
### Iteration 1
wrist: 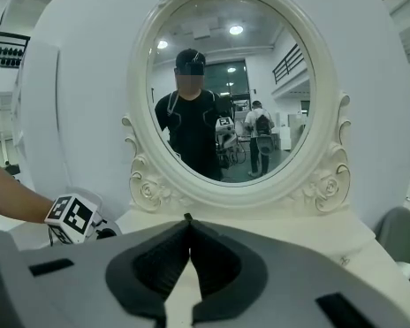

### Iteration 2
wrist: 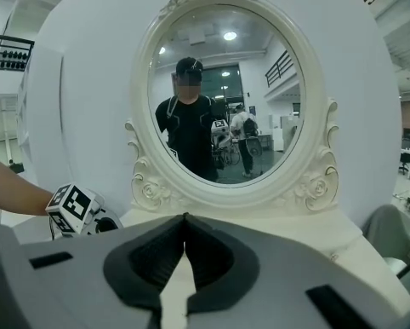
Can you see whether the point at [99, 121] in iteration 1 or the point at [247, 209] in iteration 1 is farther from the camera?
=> the point at [99, 121] in iteration 1
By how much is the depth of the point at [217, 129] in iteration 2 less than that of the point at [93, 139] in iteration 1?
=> 121 millimeters
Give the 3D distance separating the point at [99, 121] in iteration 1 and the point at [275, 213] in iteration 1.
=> 722 millimeters
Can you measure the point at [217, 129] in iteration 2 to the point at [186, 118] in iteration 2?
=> 96 millimeters
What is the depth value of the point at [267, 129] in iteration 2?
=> 351 millimeters
